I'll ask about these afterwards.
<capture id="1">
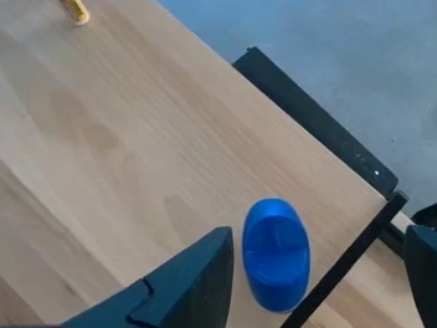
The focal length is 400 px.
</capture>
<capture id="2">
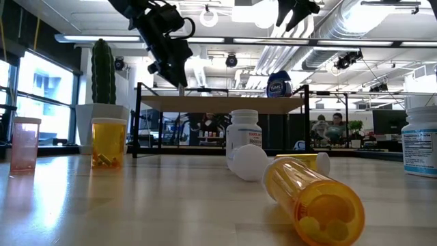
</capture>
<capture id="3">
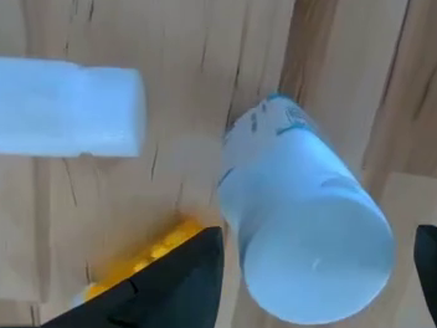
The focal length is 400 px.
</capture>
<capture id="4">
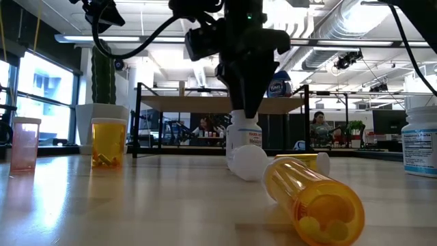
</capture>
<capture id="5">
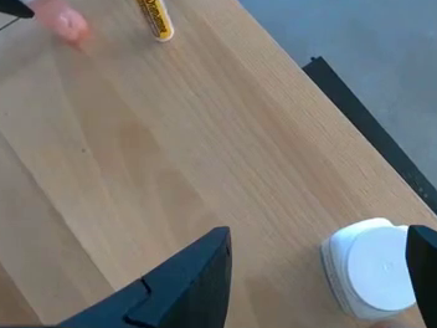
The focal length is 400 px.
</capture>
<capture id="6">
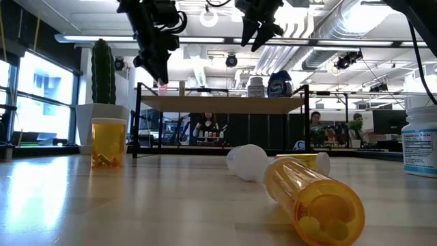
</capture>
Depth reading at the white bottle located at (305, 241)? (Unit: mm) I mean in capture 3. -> 91 mm
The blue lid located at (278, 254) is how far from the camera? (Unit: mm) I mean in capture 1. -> 232 mm
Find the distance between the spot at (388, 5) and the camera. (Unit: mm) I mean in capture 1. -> 1545 mm
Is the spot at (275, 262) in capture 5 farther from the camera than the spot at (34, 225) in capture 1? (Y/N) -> N
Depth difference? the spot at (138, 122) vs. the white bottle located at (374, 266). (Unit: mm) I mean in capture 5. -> 126 mm
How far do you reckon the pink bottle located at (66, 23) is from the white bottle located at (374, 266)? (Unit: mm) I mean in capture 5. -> 274 mm
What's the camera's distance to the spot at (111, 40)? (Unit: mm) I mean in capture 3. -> 165 mm
